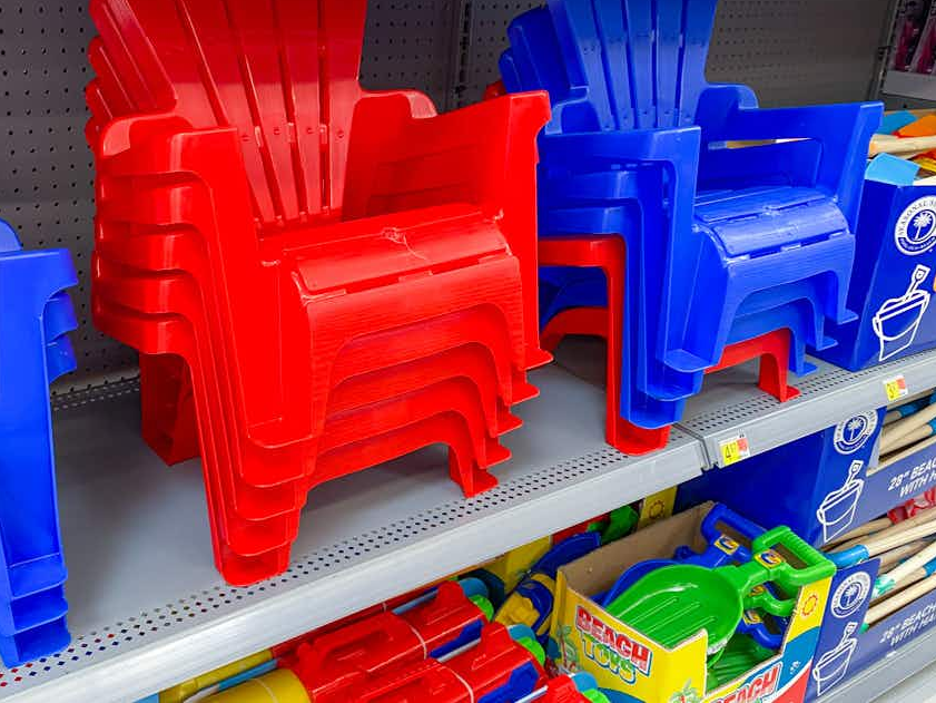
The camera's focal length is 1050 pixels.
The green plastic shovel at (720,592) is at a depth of 1.115 m.
